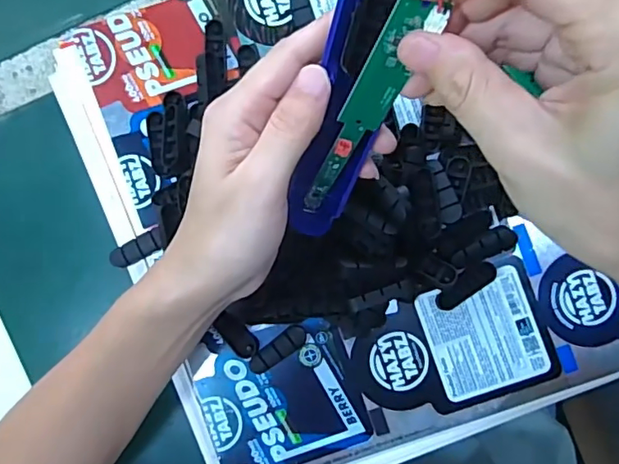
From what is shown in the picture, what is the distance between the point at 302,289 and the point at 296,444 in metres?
0.118

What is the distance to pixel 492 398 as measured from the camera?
398 mm

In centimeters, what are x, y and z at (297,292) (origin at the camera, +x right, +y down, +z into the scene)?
(-0.9, 4.3, 37.9)

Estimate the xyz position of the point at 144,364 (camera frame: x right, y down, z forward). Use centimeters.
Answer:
(-9.2, 7.4, 29.5)

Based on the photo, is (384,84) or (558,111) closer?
(558,111)

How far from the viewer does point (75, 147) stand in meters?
0.417

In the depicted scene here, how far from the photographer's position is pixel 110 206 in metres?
0.410

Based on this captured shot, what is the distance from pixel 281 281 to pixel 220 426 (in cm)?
12.0

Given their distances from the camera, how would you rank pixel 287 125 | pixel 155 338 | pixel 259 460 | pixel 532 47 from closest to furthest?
pixel 532 47 < pixel 287 125 < pixel 155 338 < pixel 259 460

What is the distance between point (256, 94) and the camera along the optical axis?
0.820ft

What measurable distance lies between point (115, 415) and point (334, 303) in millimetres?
160

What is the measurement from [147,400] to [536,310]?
28.4cm

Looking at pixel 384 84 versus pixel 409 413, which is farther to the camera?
pixel 409 413

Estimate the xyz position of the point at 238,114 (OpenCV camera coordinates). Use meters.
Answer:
(-0.033, -0.052, 0.249)

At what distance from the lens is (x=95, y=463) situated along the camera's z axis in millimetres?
326

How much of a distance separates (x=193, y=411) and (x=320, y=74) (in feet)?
0.903

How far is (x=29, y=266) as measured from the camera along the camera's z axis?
41.1cm

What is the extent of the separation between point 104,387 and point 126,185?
0.169m

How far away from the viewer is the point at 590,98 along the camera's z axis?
18.2 cm

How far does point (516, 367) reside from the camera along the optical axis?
400 mm

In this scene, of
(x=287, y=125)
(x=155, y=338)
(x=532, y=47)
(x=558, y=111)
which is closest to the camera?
(x=558, y=111)

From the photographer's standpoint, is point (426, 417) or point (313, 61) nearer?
point (313, 61)

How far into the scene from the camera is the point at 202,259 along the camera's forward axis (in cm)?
25.4
